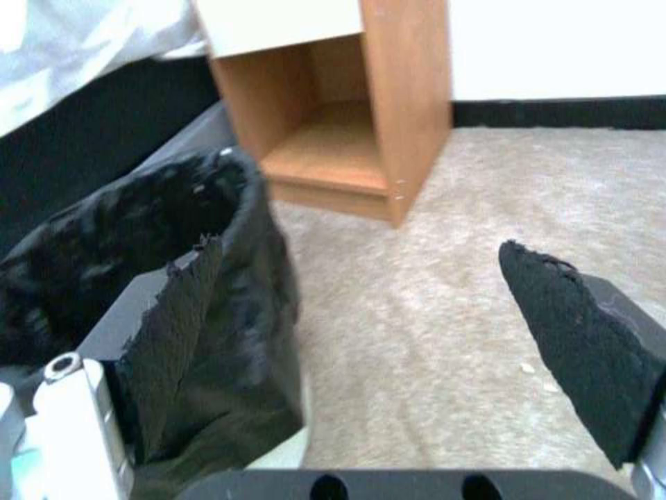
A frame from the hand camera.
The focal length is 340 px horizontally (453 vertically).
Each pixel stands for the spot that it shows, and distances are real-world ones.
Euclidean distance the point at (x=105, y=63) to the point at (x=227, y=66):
21.5 centimeters
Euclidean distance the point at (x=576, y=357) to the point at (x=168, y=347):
10.7 centimeters
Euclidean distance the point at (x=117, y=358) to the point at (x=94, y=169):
68.5 centimeters
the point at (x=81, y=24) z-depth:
49.8 centimeters
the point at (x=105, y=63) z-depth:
55.4 centimeters
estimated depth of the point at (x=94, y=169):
61.5 centimeters
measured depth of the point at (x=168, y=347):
8.7 centimeters
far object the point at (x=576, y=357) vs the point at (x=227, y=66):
the point at (x=227, y=66)
